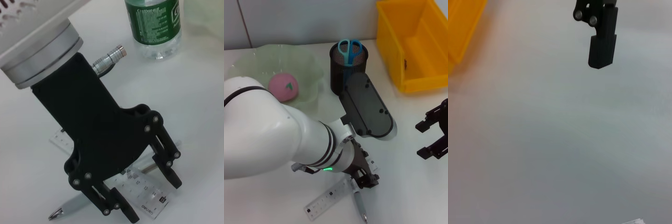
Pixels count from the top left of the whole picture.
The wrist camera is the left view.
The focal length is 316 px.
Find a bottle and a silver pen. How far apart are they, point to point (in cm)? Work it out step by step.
Bottle: at (154, 22), depth ≈ 34.9 cm
Silver pen: at (73, 206), depth ≈ 30.8 cm
Difference across the image ≈ 20.8 cm
Depth difference = 34.9 − 30.8 = 4.1 cm
Straight-line distance = √(difference across the image² + depth difference²) = √(20.8² + 4.1²) = 21.2 cm
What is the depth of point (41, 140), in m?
0.37
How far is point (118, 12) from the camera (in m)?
0.47
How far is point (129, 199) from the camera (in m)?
0.30
